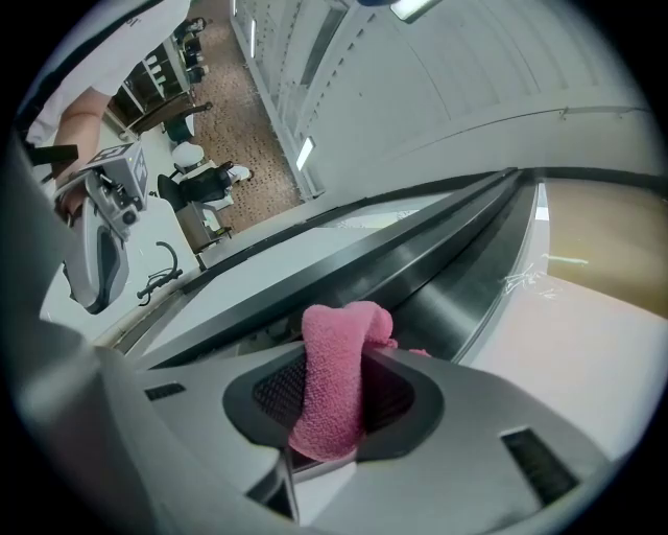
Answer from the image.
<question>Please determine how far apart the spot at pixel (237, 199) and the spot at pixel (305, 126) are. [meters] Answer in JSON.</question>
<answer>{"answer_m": 1.88}</answer>
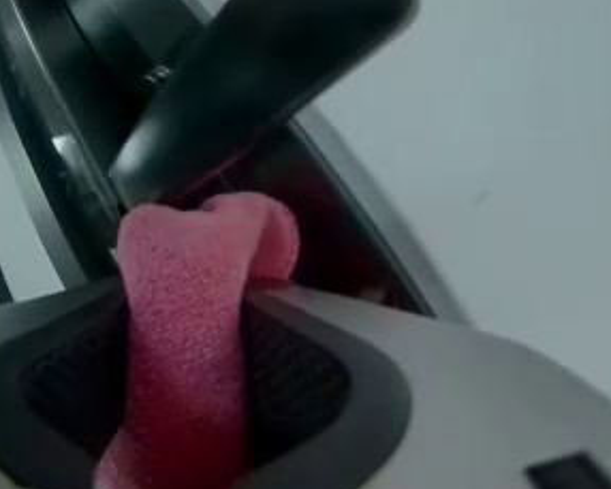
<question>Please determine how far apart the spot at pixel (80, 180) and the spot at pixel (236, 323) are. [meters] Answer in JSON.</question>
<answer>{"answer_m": 0.12}</answer>
